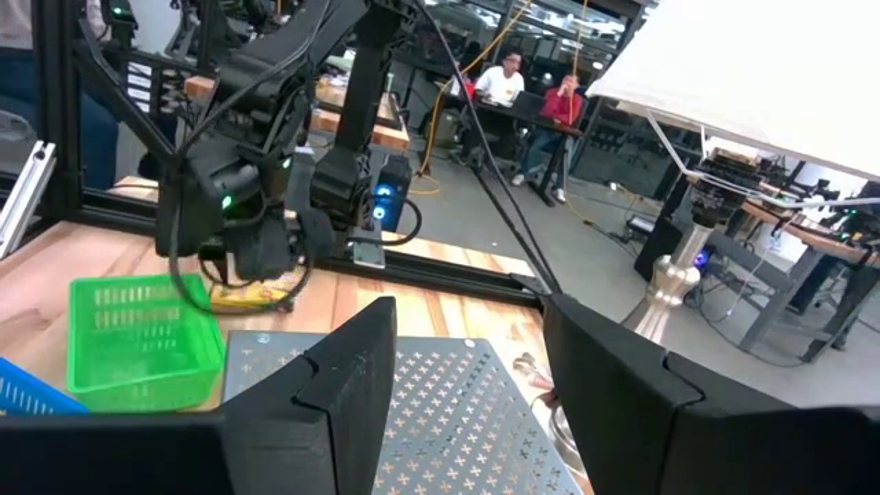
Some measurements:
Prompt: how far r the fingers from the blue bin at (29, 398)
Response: 36.6 centimeters.

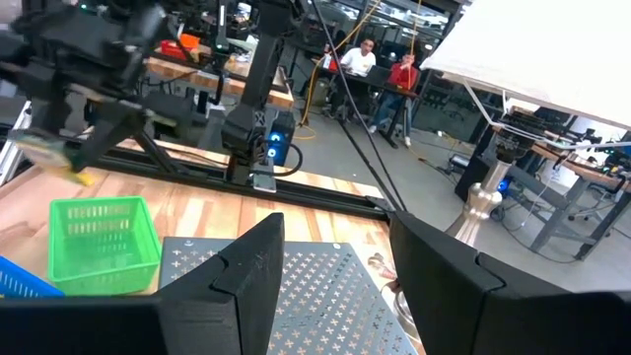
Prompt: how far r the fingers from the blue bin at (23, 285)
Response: 36.6 centimeters.

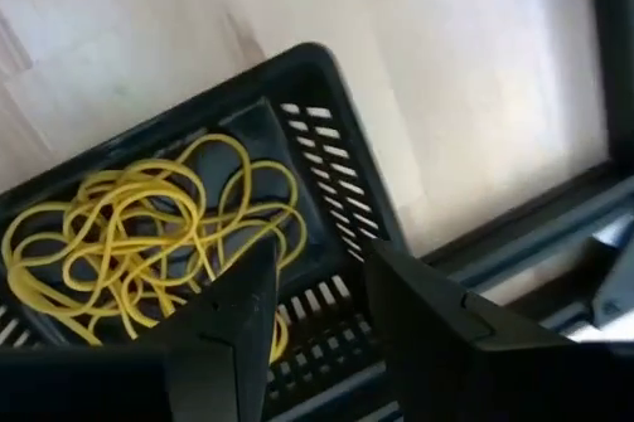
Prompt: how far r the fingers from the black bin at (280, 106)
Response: 7.5 centimeters.

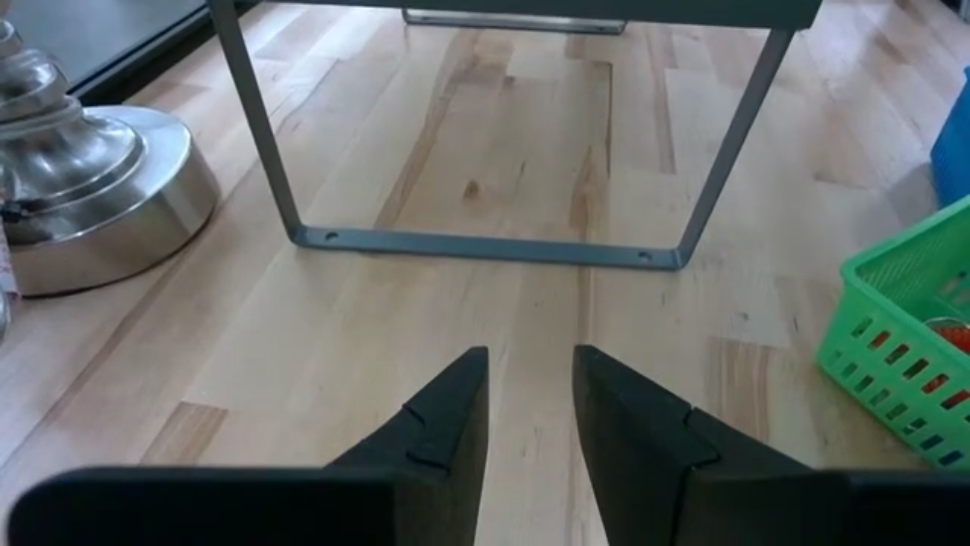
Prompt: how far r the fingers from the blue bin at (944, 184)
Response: 34.2 centimeters.

